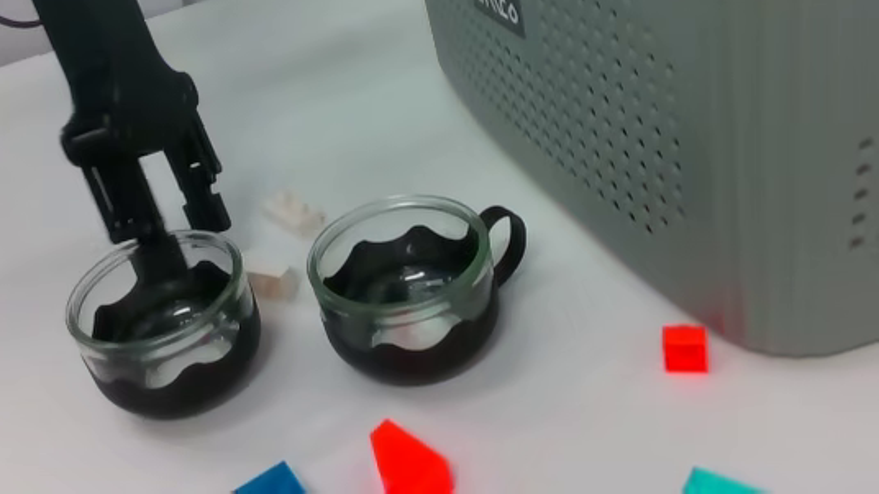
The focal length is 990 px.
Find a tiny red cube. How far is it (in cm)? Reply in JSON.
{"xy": [684, 342], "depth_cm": 38.1}
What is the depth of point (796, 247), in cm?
34.3
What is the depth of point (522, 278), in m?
0.46
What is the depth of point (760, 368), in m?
0.38
